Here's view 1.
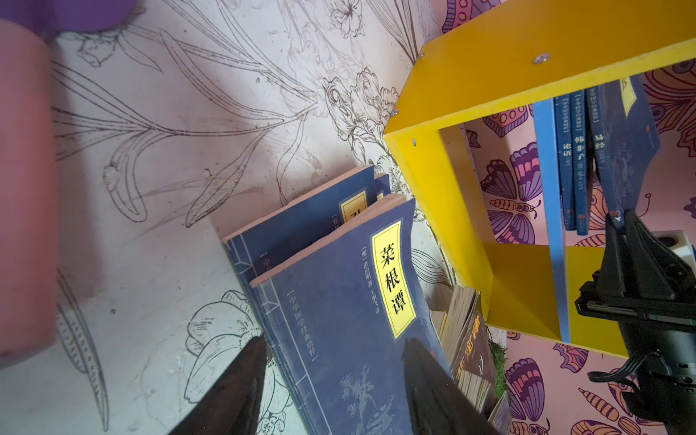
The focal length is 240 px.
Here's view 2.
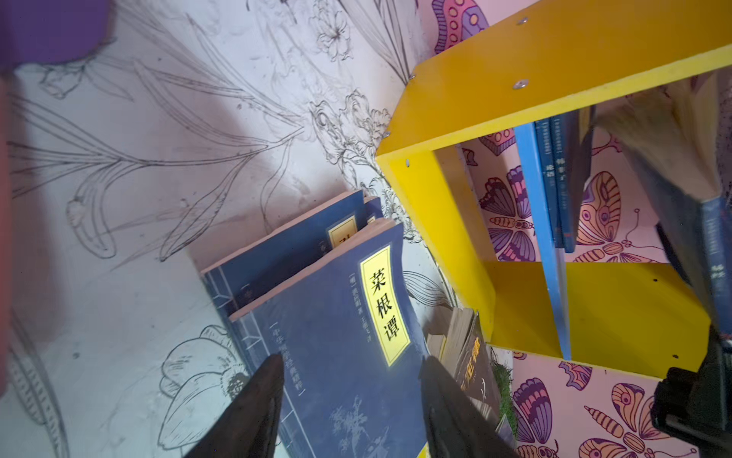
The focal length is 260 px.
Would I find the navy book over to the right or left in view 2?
Right.
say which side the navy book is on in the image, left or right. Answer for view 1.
Right.
